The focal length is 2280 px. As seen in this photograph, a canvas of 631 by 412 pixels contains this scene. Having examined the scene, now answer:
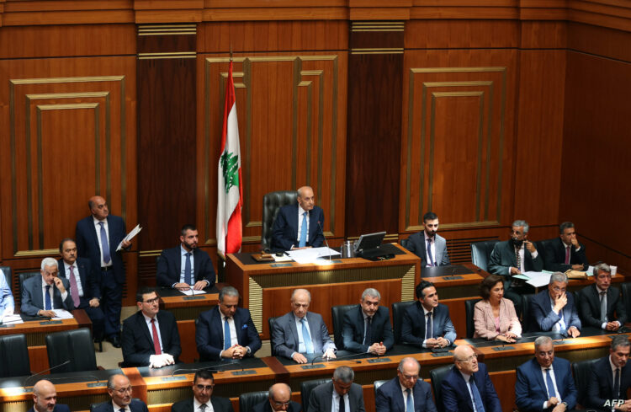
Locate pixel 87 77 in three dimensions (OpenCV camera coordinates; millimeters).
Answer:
(-1990, -1118, 19906)

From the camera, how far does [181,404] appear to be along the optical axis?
1472 centimetres

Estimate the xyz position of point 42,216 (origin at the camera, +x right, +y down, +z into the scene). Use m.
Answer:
(-2.40, 0.09, 20.03)

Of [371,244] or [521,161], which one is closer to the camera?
[371,244]

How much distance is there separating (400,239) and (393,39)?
6.92 ft

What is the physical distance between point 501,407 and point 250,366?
208 centimetres

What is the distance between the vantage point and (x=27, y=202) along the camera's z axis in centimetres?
1991

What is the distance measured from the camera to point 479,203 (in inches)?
901

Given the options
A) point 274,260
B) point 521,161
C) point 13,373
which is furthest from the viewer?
point 521,161

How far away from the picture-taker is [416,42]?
2187cm

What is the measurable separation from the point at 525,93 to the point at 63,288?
21.0 ft

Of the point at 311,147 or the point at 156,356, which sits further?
the point at 311,147

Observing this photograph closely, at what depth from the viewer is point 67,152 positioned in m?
20.0

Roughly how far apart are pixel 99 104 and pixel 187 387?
5479 mm

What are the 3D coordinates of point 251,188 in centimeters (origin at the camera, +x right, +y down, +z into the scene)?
(-60, -17, 2139)

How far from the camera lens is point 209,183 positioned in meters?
21.2

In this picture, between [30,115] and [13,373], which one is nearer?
[13,373]

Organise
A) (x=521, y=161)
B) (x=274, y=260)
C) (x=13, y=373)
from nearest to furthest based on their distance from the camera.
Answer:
(x=13, y=373), (x=274, y=260), (x=521, y=161)

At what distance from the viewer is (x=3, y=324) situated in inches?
664

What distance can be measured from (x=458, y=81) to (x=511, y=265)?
2591mm

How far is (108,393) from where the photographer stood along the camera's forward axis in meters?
14.8

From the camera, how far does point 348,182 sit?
21.8 m

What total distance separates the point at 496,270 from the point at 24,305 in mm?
4649
